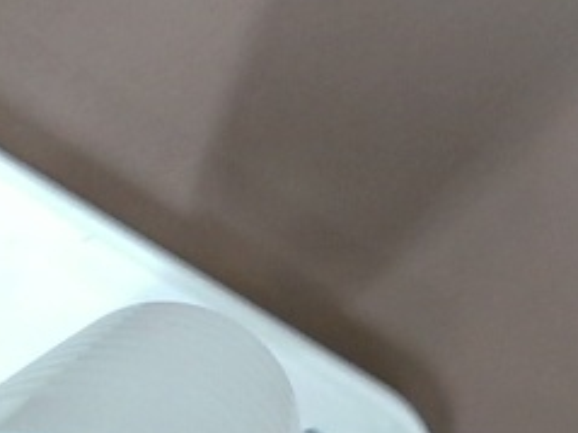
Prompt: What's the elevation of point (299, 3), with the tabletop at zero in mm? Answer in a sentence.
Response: Relative to the tabletop, the height of point (299, 3) is 0 mm.

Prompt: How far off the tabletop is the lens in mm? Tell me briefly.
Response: The camera is 251 mm above the tabletop.

